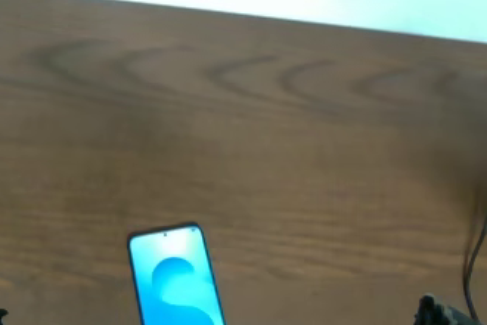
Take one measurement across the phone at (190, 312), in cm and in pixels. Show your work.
Actual size ~ 7.5 cm
Edges: (142, 324), (221, 306)
Size in pixels = sqrt((221 - 142)**2 + (324 - 306)**2) = 81 px
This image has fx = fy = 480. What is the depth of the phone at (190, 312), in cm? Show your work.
Distance from the camera = focal length * actual size / size in pixels = 480 * 7.5 / 81 = 44.4 cm
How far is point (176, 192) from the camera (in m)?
0.502
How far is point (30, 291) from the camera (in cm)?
42.6
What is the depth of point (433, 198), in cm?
58.0
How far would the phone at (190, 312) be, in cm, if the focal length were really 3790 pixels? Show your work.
Distance from the camera = focal length * actual size / size in pixels = 3790 * 7.5 / 81 = 350.9 cm
